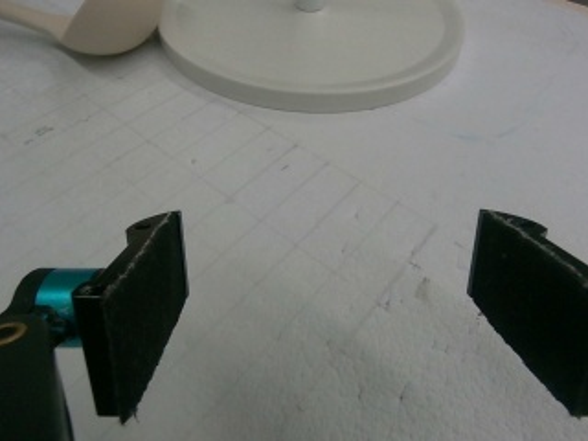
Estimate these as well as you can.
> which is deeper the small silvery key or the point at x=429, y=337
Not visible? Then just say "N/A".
N/A
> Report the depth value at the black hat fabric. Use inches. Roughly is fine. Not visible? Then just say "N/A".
N/A
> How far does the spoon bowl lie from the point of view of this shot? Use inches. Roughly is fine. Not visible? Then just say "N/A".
approx. 9in
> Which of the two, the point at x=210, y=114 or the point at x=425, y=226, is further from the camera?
the point at x=210, y=114
